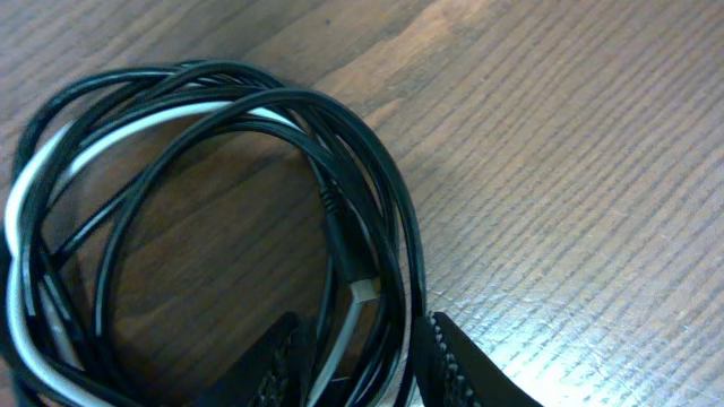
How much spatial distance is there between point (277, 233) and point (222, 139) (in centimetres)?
3.9

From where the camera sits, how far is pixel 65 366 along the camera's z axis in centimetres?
10.5

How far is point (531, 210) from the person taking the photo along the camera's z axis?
0.13 m

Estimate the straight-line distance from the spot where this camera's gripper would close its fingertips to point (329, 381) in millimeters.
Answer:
32

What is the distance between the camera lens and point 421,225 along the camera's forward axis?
0.12m

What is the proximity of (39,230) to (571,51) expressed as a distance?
0.618 feet

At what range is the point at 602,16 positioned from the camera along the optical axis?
0.444 ft

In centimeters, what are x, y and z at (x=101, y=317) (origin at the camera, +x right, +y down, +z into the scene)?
(-8.6, 3.7, 11.9)

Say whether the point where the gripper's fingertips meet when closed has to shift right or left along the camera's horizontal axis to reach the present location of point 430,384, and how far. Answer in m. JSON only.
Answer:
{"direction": "right", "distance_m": 0.017}

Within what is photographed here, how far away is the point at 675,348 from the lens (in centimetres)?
12.0

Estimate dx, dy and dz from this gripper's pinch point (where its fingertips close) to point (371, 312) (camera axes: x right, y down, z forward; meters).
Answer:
(0.003, 0.002, 0.026)

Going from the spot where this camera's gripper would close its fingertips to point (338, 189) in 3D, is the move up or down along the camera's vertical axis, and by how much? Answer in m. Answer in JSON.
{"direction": "up", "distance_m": 0.038}

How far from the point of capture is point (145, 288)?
122 millimetres

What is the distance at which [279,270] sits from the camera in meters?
0.12

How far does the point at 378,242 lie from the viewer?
109 mm

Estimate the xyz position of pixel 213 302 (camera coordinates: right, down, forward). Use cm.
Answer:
(-5.0, 3.3, 12.2)

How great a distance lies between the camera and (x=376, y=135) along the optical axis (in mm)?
129

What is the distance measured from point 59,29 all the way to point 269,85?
0.09 metres

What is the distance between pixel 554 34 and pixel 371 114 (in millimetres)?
75

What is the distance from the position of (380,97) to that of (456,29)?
39mm

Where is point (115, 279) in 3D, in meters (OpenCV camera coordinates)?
(-0.084, 0.026, 0.123)

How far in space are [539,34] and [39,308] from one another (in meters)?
0.19
